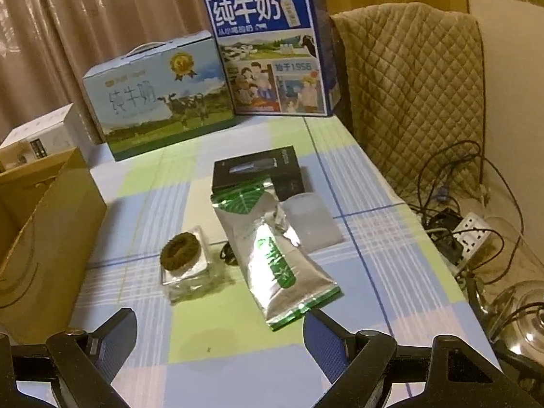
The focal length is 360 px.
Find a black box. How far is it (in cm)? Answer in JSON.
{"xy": [278, 164], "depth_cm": 50.1}
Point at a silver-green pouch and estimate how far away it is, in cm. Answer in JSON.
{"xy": [287, 283], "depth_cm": 36.2}
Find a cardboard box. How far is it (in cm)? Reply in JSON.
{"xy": [273, 31], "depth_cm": 60.4}
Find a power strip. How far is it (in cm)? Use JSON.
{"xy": [471, 240], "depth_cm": 65.0}
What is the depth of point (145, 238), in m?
0.521
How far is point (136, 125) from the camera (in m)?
0.710
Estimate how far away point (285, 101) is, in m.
0.698
